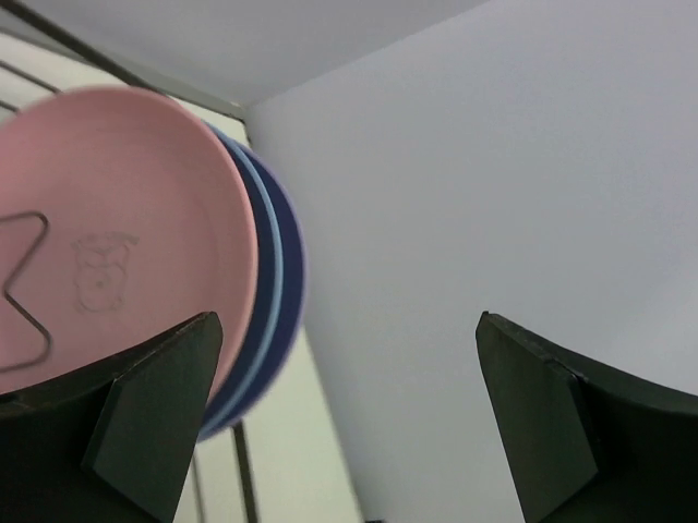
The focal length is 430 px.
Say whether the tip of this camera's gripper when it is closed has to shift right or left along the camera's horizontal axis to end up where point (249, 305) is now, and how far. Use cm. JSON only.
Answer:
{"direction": "left", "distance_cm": 4.4}

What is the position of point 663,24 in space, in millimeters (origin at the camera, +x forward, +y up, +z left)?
(541, 299, -405)

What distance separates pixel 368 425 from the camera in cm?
71.1

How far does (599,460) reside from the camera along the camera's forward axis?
7.4 centimetres

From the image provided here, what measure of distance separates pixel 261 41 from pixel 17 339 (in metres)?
0.443

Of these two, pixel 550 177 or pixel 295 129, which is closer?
pixel 550 177

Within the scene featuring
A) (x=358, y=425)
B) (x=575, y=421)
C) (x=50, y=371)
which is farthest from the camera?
(x=358, y=425)

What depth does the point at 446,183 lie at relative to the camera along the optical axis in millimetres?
641

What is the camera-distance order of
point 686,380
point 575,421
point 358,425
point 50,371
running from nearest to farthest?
1. point 575,421
2. point 50,371
3. point 686,380
4. point 358,425

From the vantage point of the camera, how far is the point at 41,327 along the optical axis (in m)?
0.210

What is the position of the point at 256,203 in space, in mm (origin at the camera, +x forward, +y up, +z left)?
(215, 28, 44)

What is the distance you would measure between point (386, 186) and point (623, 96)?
338 millimetres

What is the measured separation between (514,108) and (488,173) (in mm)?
97

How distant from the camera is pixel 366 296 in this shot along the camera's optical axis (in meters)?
0.691

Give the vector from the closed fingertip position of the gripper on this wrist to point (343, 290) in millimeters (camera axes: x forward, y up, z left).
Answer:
(553, -29, 3)

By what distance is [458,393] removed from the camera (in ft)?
2.176

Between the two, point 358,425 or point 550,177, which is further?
point 358,425

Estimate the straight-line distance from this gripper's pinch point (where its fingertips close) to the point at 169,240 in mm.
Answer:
119

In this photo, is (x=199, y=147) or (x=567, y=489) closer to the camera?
(x=567, y=489)

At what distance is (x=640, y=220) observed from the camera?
56.7cm

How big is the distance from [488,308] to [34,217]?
0.570 meters

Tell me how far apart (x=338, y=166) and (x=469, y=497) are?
56.5 cm

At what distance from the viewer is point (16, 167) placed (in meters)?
0.212

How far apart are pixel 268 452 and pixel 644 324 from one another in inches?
20.51

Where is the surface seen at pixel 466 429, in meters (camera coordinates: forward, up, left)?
(0.665, -0.265, -0.189)

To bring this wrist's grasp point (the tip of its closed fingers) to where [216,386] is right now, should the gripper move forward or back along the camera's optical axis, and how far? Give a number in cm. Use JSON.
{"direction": "forward", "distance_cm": 4.3}

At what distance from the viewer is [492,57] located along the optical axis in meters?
0.606
